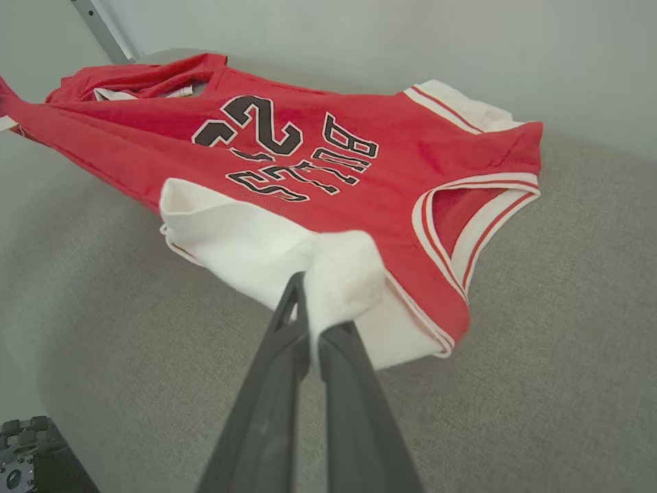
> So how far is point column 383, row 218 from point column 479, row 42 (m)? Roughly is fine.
0.34 m
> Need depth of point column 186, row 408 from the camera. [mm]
238 mm
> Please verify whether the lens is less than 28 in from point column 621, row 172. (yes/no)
yes
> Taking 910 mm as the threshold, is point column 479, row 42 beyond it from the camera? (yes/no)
no
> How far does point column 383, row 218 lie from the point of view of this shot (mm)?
262 mm
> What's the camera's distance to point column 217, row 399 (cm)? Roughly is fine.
23 cm
